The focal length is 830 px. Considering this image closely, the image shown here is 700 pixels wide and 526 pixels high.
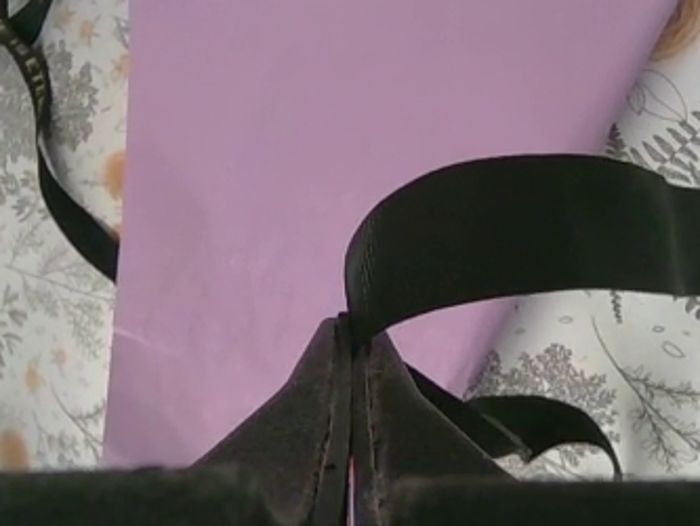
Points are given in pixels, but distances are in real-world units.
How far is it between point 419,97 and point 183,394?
185 mm

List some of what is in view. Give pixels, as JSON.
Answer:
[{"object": "long black fabric ribbon", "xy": [530, 228]}]

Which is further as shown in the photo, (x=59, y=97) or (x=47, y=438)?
(x=47, y=438)

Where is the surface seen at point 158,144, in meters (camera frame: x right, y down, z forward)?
(-0.094, -0.059, 0.408)

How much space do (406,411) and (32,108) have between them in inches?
21.13

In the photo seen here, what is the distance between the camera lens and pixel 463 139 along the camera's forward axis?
1.055 ft

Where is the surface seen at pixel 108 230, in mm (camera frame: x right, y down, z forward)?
(-152, -21, 523)

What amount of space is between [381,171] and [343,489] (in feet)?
0.894

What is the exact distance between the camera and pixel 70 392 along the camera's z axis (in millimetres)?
561

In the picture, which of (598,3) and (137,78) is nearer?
(598,3)

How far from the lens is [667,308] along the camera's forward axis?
0.309 meters

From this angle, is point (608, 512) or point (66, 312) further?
point (66, 312)

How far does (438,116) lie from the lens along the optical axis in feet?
1.071

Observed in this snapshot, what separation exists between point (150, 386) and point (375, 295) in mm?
299

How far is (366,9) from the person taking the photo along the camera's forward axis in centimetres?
34.1

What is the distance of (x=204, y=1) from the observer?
386mm

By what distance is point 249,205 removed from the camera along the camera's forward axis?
38.5 centimetres

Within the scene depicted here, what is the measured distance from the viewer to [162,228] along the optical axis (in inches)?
16.37
